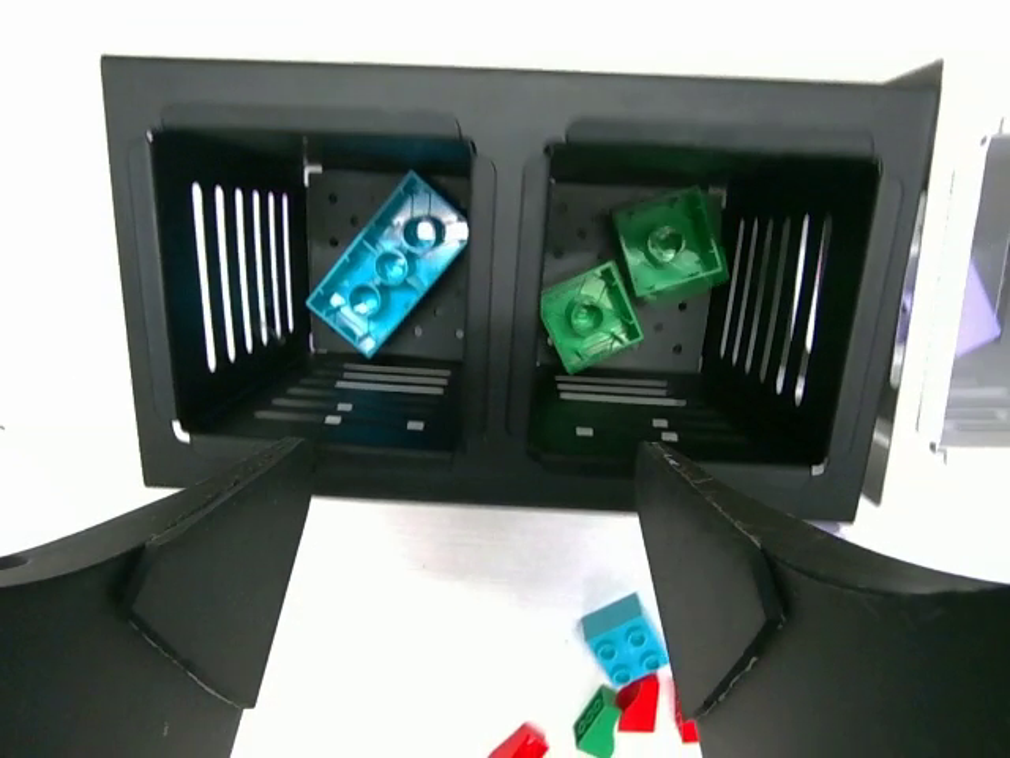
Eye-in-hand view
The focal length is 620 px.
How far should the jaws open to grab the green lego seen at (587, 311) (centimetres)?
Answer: 3.2 cm
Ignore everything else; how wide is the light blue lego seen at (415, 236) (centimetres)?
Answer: 3.2 cm
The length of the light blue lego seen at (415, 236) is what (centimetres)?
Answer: 6.4 cm
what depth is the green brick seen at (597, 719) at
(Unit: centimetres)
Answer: 31.6 cm
